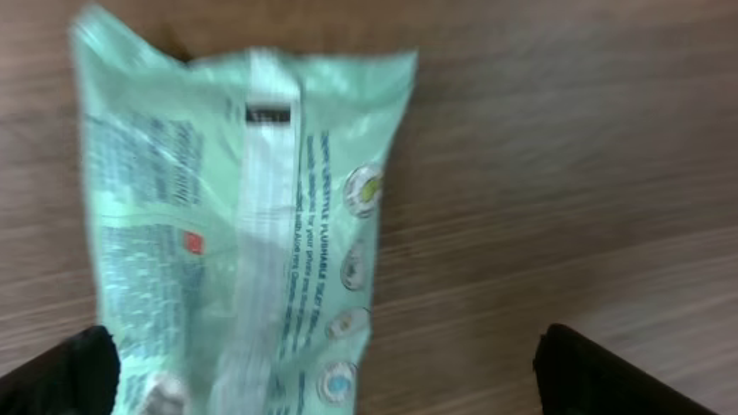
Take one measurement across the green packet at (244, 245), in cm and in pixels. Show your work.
Physical span ~ 7.6 cm
Opposite edges: (88, 222), (374, 264)
Span in pixels = sqrt((374 - 88)**2 + (264 - 222)**2) = 289 px
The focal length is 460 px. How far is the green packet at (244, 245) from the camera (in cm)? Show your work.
Distance = focal length * physical span / span in pixels = 460 * 7.6 / 289 = 12.1 cm
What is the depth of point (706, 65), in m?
0.167
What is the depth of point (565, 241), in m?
0.170
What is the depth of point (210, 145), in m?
0.112
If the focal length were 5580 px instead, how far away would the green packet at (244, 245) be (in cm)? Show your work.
Distance = focal length * physical span / span in pixels = 5580 * 7.6 / 289 = 146.7 cm
